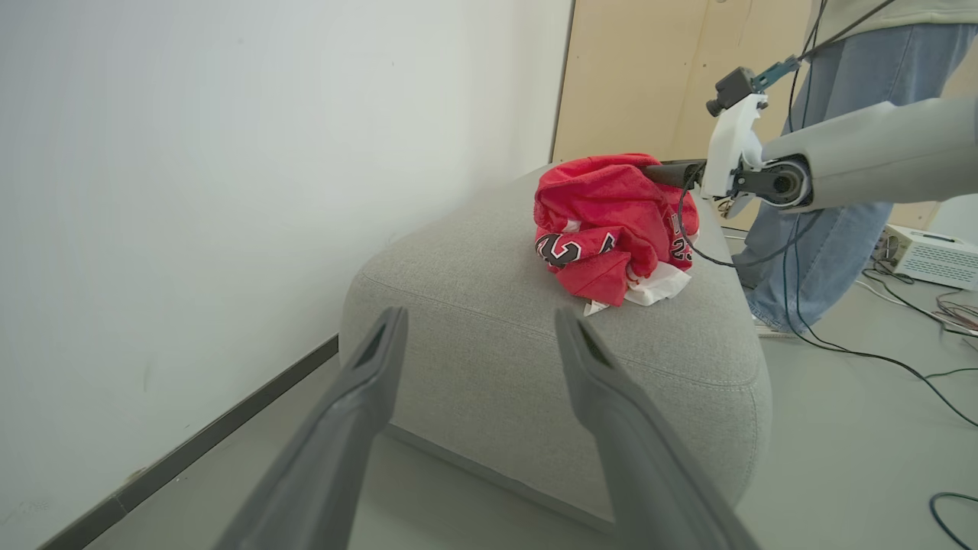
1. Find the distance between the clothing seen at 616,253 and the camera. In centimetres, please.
Looks like 42.6 cm.
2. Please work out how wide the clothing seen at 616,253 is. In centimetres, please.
About 17.4 cm, judging by the image.
